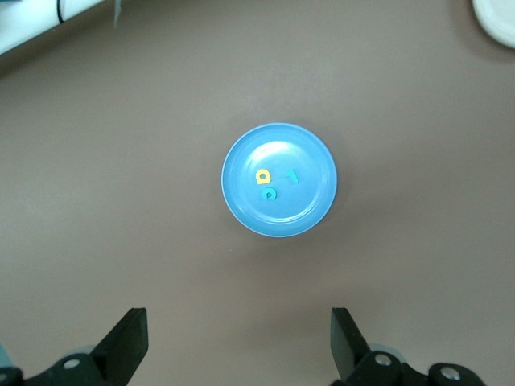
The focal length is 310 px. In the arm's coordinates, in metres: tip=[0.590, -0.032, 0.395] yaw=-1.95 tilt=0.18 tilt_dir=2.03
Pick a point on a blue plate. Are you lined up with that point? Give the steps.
Blue plate: at (279, 169)
Going straight down, the gripper lands at: (282, 181)
Gap right in the image ~ -0.005 m
Gap up in the image ~ 0.022 m
Image right, in the arm's axes = (cos(yaw), sin(yaw)) = (cos(-1.95), sin(-1.95)) = (-0.370, -0.929)
Image up, in the arm's axes = (-sin(yaw), cos(yaw)) = (0.929, -0.370)
Move = gap right * image right + gap up * image up = -0.005 * (-0.370, -0.929) + 0.022 * (0.929, -0.370) = (0.022, -0.003) m
Goal = tip + move = (0.590, -0.032) + (0.022, -0.003) = (0.612, -0.035) m
Length of the move = sqrt(0.022**2 + (-0.003)**2) = 0.022 m
Lined up (within 0.02 m)? 0.022 >= 0.02, so no
